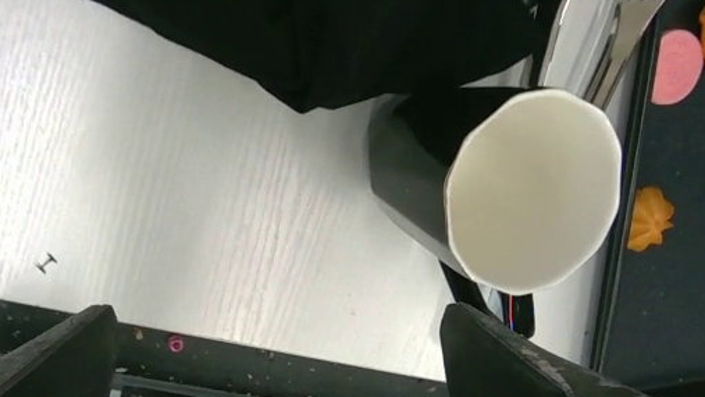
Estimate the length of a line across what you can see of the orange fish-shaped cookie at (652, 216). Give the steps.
True span ≈ 3.9 cm
Edges: (647, 247), (657, 188)
Apparent span = √((657 - 647)² + (247 - 188)²) = 60 px
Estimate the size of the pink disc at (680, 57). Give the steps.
True span ≈ 4.3 cm
Edges: (673, 104), (685, 31)
Apparent span = √((685 - 673)² + (104 - 31)²) = 74 px
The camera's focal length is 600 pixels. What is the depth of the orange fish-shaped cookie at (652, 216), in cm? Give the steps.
Depth = focal length × true span / apparent span = 600 × 3.9 / 60 = 39.0 cm
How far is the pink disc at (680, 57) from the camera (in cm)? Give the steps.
Depth = focal length × true span / apparent span = 600 × 4.3 / 74 = 34.9 cm
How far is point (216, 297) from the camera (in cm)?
33.5
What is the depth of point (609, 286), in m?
0.393
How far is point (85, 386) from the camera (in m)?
0.123
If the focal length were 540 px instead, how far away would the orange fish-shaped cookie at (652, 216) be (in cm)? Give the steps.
Depth = focal length × true span / apparent span = 540 × 3.9 / 60 = 35.1 cm
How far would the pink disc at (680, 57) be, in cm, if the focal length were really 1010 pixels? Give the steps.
Depth = focal length × true span / apparent span = 1010 × 4.3 / 74 = 58.7 cm
